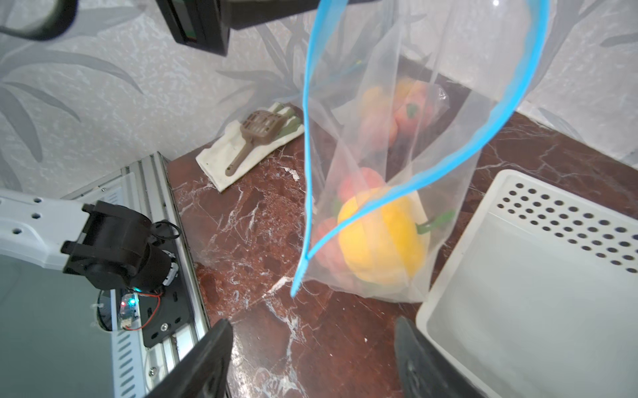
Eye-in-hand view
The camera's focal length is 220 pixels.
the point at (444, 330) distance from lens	29.1 cm
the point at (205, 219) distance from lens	43.4 cm
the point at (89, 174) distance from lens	52.0 cm
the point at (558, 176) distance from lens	38.8 cm
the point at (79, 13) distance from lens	37.0 cm
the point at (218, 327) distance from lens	8.6 cm
